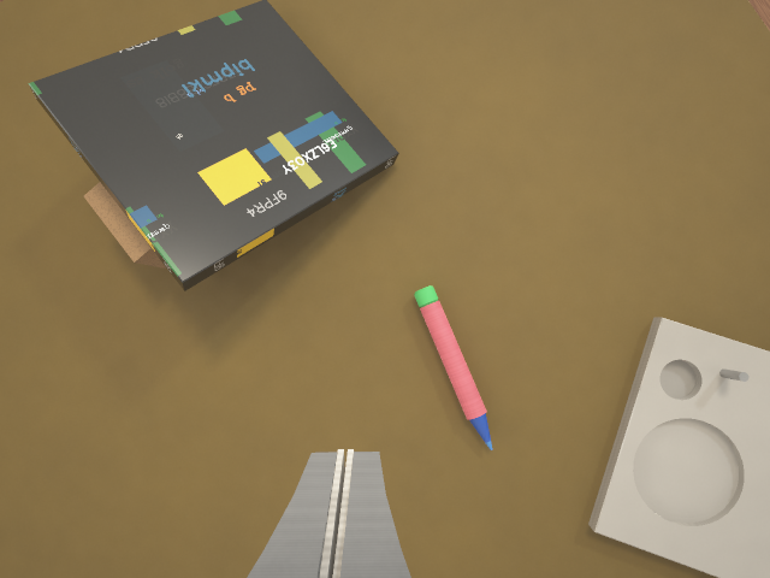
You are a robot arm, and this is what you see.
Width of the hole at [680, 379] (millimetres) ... 19
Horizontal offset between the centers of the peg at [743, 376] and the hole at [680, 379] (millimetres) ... 20
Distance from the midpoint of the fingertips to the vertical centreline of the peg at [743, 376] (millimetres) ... 158
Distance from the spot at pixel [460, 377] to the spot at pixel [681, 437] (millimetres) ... 110
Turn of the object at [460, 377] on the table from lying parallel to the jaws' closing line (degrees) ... 68
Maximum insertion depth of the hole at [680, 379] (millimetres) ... 6
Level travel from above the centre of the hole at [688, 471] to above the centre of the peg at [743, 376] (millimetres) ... 50
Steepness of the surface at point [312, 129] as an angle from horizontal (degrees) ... 27
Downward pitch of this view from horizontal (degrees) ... 84
